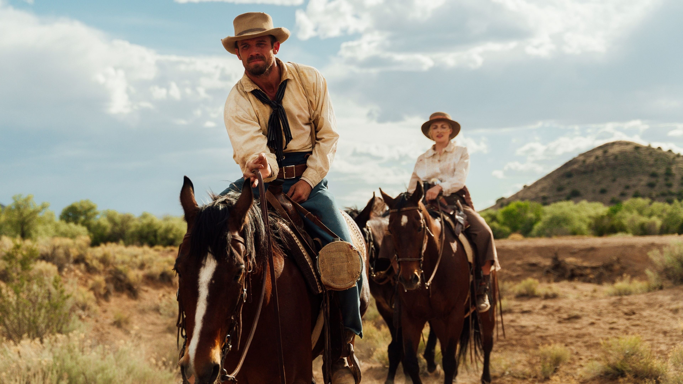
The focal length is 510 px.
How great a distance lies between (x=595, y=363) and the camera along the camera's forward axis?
307 inches

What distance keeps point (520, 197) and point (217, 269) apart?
242 feet

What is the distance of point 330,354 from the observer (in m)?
3.36

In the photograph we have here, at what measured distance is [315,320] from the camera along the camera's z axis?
3.37 m

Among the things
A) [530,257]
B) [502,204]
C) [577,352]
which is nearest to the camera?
[577,352]

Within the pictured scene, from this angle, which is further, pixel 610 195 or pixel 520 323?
pixel 610 195

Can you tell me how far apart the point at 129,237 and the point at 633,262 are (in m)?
23.3

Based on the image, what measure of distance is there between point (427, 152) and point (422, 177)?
41 cm

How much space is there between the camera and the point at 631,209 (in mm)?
38312

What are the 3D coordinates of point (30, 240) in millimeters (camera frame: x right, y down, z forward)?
(-10853, 1698, 17656)

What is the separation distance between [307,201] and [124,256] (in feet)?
51.4

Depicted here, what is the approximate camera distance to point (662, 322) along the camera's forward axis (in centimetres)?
974

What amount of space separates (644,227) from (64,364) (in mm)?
29732

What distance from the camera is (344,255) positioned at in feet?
10.6

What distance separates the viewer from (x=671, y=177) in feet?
192

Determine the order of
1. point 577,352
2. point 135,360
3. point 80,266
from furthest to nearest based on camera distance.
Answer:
point 80,266, point 577,352, point 135,360

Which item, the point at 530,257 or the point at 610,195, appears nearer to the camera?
the point at 530,257

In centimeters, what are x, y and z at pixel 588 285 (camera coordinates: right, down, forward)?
(830, 313, 1698)

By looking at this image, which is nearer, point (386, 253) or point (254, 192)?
point (254, 192)

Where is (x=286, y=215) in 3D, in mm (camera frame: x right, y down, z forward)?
(-370, 157, 3414)

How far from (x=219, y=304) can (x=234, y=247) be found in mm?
289

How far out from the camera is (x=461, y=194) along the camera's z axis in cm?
734

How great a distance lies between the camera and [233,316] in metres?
2.40
